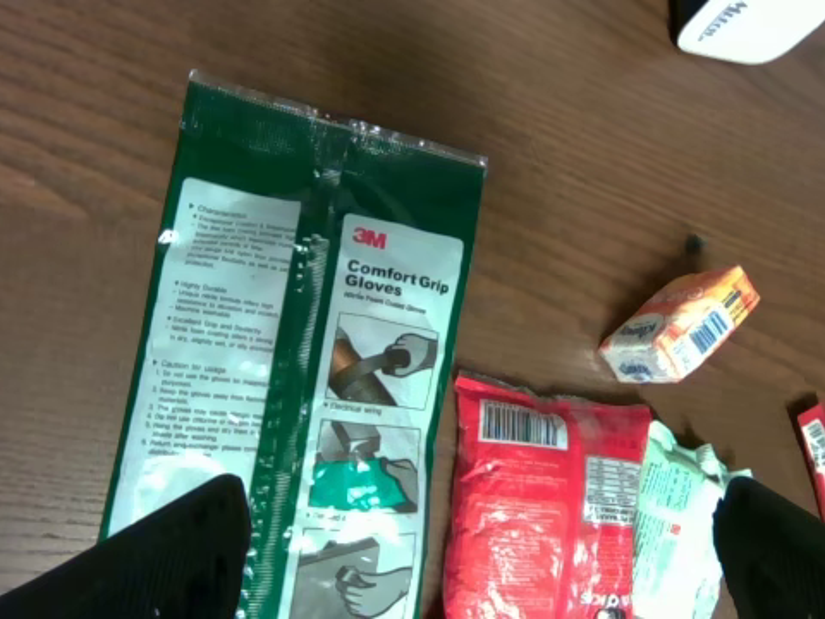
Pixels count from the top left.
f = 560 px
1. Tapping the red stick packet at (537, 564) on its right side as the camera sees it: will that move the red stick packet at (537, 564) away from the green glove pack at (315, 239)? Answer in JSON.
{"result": "no"}
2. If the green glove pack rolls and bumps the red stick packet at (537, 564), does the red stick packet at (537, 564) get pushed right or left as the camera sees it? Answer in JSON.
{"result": "right"}
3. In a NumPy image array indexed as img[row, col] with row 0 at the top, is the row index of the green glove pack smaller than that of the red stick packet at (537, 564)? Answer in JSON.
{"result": "yes"}
